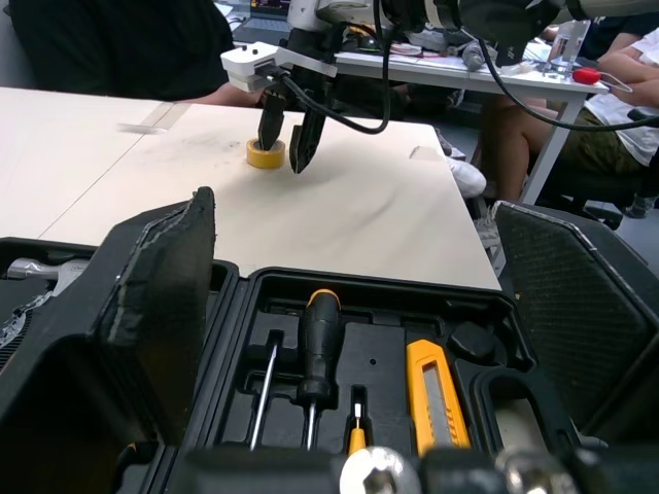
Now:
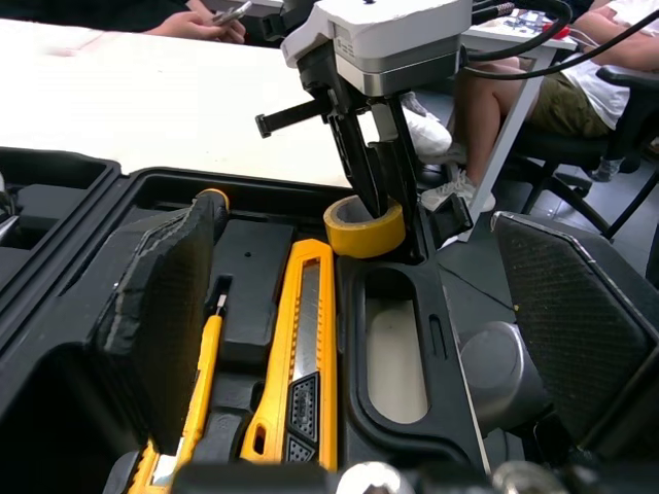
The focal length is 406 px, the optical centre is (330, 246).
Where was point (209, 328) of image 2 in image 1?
[355, 443]
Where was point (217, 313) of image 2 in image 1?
[358, 425]
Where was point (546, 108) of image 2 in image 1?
[575, 146]
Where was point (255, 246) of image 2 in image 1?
[377, 352]
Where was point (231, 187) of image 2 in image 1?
[339, 287]
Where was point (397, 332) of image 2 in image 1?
[514, 435]
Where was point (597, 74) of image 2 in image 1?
[629, 115]
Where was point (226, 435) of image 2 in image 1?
out of view
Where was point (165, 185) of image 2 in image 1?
[280, 286]
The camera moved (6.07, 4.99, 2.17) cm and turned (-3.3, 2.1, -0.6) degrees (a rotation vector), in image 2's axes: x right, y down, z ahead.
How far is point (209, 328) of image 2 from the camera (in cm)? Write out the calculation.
In image 1: (355, 443)
Lens distortion: small
With the camera's turn undone = (355, 443) rotated by (3.3, -2.1, 0.6) degrees = (338, 415)
Parallax in x = 338 - 209 = 129 px
Pixels from centre = 338 - 330 = 8 px
Depth = (focal length · move right - pixels from centre · move ahead) / parallax = (406 · 6.07 - 8 · 2.17) / 129 = (2464.42 - 17.36) / 129 = 2447.06 / 129 = 19.0 cm
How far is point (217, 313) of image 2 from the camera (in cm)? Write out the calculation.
In image 1: (358, 425)
Lens distortion: small
With the camera's turn undone = (358, 425) rotated by (3.3, -2.1, 0.6) degrees = (341, 398)
Parallax in x = 341 - 217 = 124 px
Pixels from centre = 341 - 330 = 11 px
Depth = (focal length · move right - pixels from centre · move ahead) / parallax = (406 · 6.07 - 11 · 2.17) / 124 = (2464.42 - 23.87) / 124 = 2440.55 / 124 = 19.7 cm
